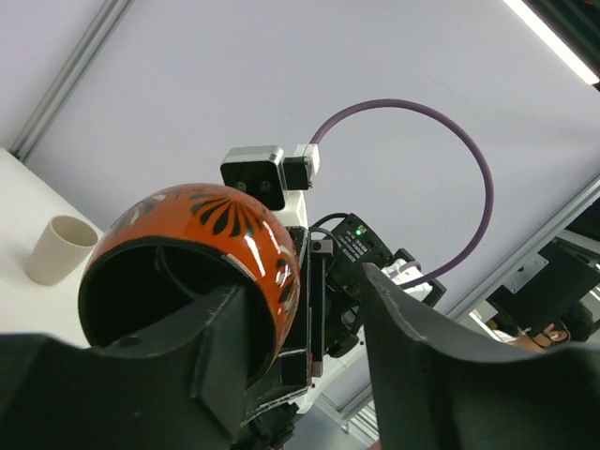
From the look of it, the spot at pixel [275, 44] is 78.5 centimeters from the camera.
Depth-wise, the spot at pixel [121, 163] exceeds the spot at pixel [203, 286] by 69.1 centimeters.
The depth of the spot at pixel [23, 398] is 3.5 centimeters.
The depth gap between the spot at pixel [376, 347] and the farther spot at pixel [475, 78] is 65.0 centimeters.
In camera coordinates, the spot at pixel [52, 27] has a depth of 71.5 centimeters.
